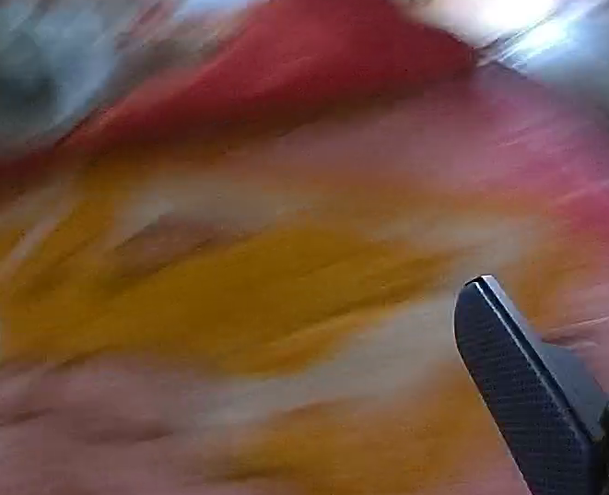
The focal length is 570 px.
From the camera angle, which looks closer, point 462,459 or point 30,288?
point 462,459

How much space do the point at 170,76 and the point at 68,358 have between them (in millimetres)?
295

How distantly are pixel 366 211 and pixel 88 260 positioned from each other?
185 mm

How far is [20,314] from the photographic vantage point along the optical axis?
31.9cm

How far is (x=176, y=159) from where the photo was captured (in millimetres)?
448

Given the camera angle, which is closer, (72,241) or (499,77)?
(72,241)

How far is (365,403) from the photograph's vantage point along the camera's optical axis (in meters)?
0.259

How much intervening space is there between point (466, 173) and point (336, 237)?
110mm

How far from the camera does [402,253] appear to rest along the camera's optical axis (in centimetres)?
33.6

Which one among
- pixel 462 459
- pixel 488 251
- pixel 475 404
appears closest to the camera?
pixel 462 459

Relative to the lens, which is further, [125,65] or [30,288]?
[125,65]

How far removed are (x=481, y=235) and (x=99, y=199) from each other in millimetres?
276

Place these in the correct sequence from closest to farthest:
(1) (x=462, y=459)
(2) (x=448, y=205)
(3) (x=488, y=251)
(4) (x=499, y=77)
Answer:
(1) (x=462, y=459) < (3) (x=488, y=251) < (2) (x=448, y=205) < (4) (x=499, y=77)

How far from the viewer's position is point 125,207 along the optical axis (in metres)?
0.401

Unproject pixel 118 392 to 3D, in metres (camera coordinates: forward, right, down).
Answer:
(0.272, -0.091, 0.076)

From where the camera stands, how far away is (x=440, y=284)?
312 millimetres

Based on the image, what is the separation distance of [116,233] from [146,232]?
0.021 meters

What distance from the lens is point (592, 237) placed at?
1.058 feet

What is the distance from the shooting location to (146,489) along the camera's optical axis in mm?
229

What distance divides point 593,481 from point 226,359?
0.231 m

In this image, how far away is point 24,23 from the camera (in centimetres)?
48.4

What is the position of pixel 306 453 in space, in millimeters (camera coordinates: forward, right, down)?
(241, 3, 92)

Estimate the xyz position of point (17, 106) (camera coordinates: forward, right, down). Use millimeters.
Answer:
(470, -268, -126)
